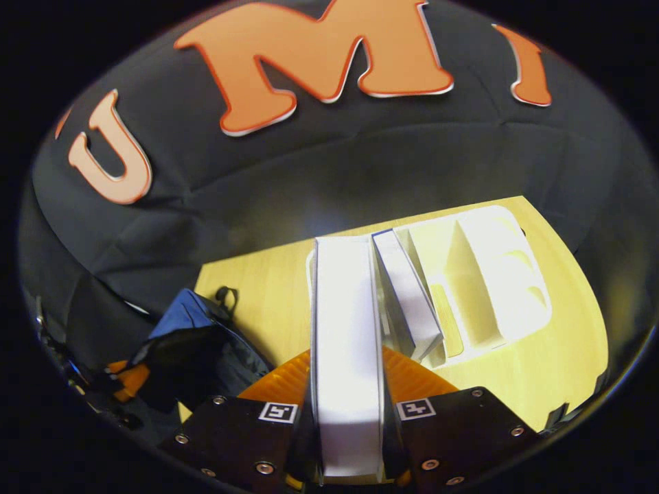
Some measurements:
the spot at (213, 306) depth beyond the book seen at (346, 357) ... 35.5cm
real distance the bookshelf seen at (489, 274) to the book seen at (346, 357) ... 26.5cm
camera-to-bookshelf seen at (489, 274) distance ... 25.2cm
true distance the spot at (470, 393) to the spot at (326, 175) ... 40.7cm
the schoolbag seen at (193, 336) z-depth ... 31.8cm
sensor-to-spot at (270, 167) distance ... 35.3cm
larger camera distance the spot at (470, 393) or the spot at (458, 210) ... the spot at (458, 210)
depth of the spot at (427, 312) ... 18.7cm
